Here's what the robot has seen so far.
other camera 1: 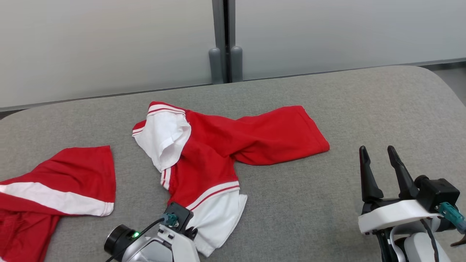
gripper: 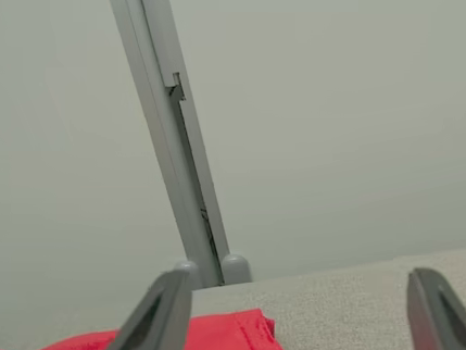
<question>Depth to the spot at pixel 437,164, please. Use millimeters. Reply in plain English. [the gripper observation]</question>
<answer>The depth of the spot at pixel 437,164 is 704 millimeters.</answer>
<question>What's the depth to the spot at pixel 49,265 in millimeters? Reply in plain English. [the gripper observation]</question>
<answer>The spot at pixel 49,265 appears at a camera distance of 798 millimeters.</answer>
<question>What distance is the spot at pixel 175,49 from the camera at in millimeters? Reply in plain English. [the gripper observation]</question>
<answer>The spot at pixel 175,49 lies at roughly 692 millimeters from the camera.</answer>
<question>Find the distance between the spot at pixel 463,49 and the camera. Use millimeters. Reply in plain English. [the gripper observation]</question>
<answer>The distance from the camera to the spot at pixel 463,49 comes out to 658 millimeters.</answer>
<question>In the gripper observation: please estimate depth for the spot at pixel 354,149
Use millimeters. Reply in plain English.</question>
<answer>The camera is separated from the spot at pixel 354,149 by 708 millimeters.</answer>
